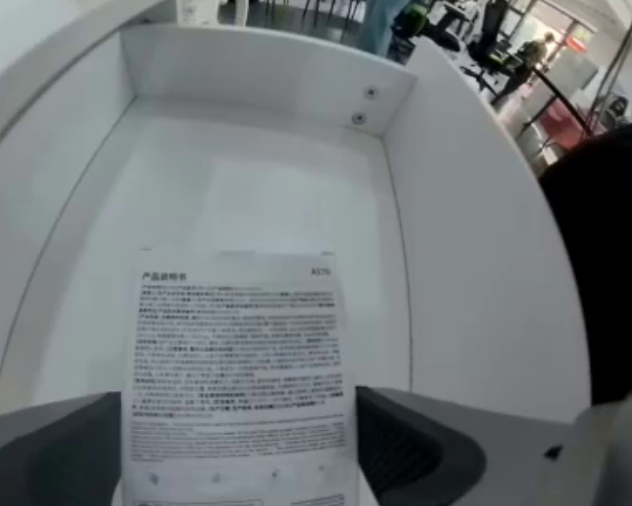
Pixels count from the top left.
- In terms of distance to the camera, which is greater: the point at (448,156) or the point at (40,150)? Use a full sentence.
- Given the point at (448,156) and the point at (40,150), the farther one from the lens is the point at (448,156).
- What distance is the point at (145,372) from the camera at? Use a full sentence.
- From where the picture was taken, the point at (145,372) is about 70 millimetres away.
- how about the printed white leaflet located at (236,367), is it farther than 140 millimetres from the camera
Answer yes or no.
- no
